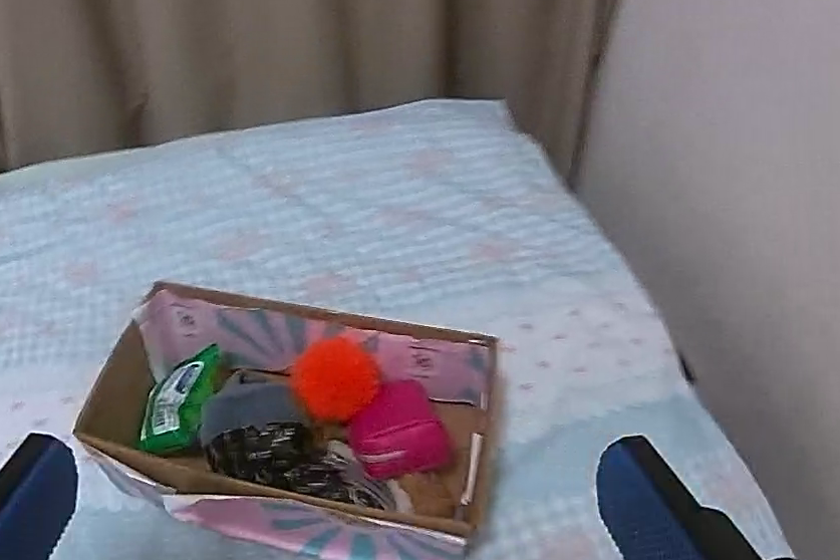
(1) Does the width of the pink pouch exceed 1.4 in?
A. Yes B. No
Solution: A
(2) gripper aperture needed for the orange pom-pom?
A. 1.2 in B. 2.6 in C. 5.5 in D. 0.6 in
Solution: B
(3) Tell me how far into the scene the pink pouch sits, measured from the camera.
A. 3.3 in B. 5.7 in C. 17.5 in D. 10.0 in
Solution: C
